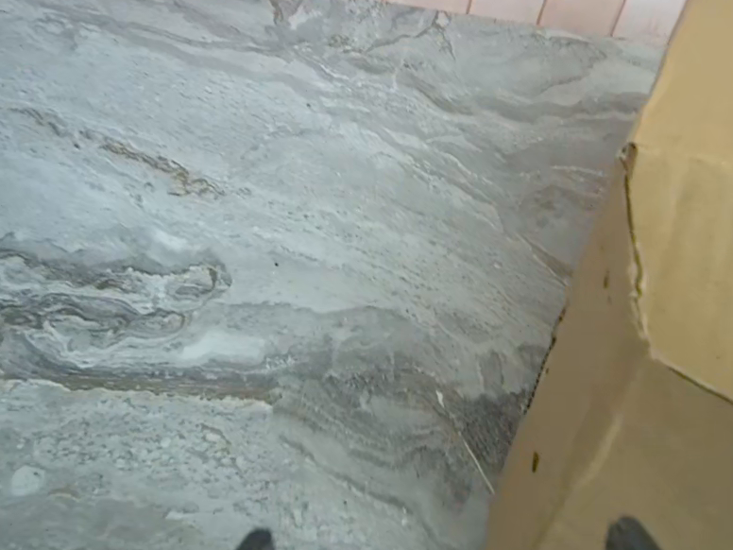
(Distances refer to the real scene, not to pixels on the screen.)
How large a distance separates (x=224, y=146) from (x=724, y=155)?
290 mm

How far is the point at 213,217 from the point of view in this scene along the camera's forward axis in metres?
0.34

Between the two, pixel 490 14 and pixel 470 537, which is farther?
pixel 490 14

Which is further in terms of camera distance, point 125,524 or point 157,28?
point 157,28

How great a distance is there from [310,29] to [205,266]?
22.7 cm

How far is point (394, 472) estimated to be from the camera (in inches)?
10.59

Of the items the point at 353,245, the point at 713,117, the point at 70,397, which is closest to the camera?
the point at 713,117

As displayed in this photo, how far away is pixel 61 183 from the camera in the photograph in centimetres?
33.6

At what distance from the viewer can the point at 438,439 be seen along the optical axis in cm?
28.0

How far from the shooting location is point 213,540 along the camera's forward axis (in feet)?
0.81

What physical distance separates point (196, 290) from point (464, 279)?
13.3 cm

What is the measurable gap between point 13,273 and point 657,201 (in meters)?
0.27

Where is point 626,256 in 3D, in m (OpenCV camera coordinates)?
(0.059, -0.004, 0.137)

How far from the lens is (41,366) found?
0.28 m

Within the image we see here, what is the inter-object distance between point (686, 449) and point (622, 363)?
0.02m

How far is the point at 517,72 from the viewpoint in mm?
488

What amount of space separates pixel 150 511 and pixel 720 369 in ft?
0.65

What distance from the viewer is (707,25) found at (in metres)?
0.20

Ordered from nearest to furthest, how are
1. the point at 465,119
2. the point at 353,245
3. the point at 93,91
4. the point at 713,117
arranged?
the point at 713,117 → the point at 353,245 → the point at 93,91 → the point at 465,119

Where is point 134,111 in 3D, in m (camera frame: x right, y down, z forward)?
(-0.132, -0.090, 0.379)

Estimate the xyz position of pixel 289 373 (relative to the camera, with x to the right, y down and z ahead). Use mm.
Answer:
(-32, 38, 290)

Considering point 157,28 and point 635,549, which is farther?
point 157,28

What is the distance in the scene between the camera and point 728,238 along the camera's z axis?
137 mm
